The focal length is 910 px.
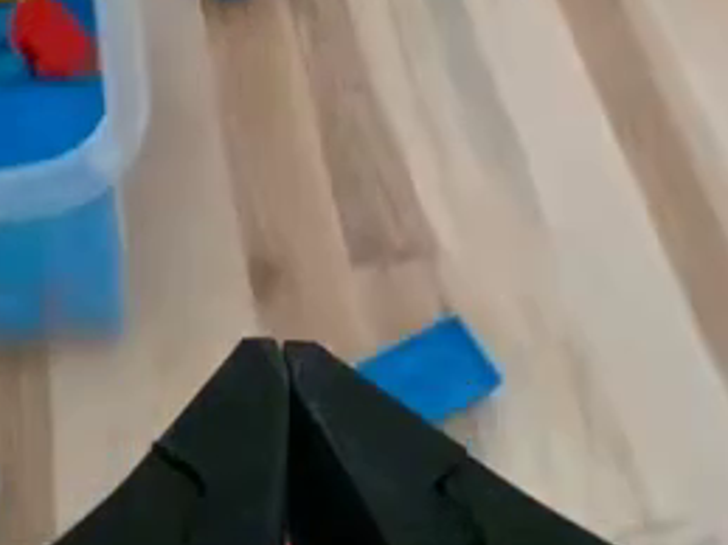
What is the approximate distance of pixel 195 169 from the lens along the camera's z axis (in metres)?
0.41

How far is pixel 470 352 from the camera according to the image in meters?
0.37

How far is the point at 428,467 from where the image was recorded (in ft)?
0.25

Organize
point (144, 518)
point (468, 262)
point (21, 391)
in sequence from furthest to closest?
point (468, 262) > point (21, 391) > point (144, 518)

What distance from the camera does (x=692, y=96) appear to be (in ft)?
1.49

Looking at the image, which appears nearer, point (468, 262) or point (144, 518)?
point (144, 518)

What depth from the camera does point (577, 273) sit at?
0.41 metres

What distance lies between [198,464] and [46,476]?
0.30m

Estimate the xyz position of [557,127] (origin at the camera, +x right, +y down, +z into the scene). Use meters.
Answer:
(0.087, -0.067, 0.439)

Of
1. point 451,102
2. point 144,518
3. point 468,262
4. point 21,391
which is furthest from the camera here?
point 451,102

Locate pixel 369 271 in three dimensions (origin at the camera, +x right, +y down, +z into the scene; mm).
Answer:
(1, -1, 397)

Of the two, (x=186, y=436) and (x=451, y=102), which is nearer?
(x=186, y=436)

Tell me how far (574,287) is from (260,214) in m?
0.14

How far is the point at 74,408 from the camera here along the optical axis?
1.172ft

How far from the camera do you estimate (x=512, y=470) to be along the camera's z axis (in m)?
0.36

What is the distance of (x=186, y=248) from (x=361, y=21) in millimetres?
153

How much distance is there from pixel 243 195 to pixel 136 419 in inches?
4.43

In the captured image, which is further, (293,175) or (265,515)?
(293,175)

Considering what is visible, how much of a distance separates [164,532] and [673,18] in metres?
0.47

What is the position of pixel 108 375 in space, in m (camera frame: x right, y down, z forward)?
(-0.105, 0.042, 0.365)

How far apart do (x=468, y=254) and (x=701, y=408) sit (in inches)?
4.16

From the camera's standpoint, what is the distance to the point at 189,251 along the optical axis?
0.39 metres

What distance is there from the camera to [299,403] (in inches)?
3.48
